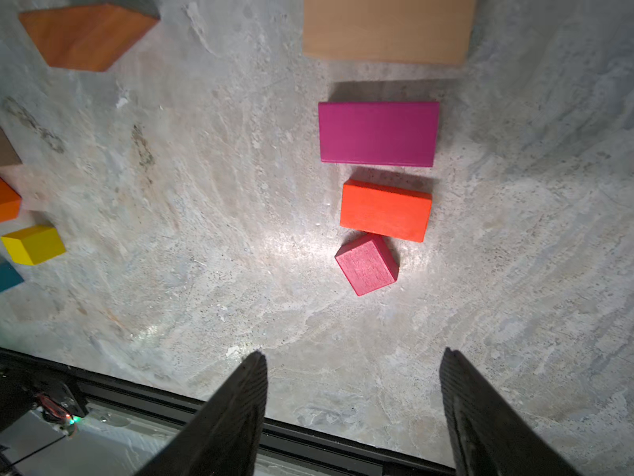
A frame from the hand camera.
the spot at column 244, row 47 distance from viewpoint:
15.4 centimetres
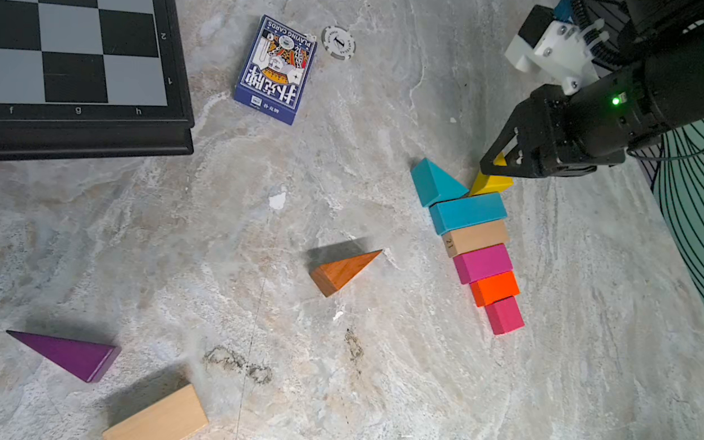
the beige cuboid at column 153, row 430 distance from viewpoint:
22.0 centimetres
